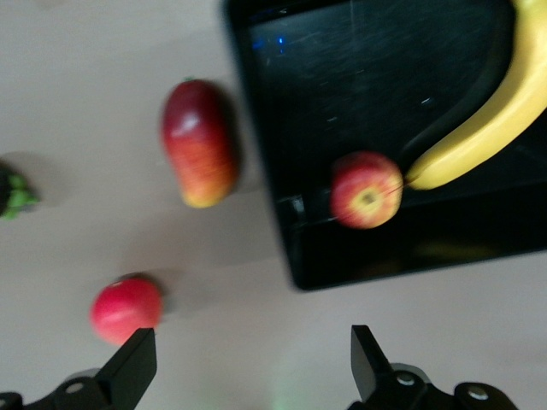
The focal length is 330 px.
The curved yellow banana right of hand?
(a) Yes (b) No
a
Which direction, right or left, would a robot push the curved yellow banana to get it to the apple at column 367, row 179?
(a) right (b) left
b
To get to the apple, does the curved yellow banana need to travel up or down in the frame?
(a) up (b) down
b
Does the gripper undershoot the apple with its fingertips when it advances 200 mm in its pointing direction?
(a) Yes (b) No
b
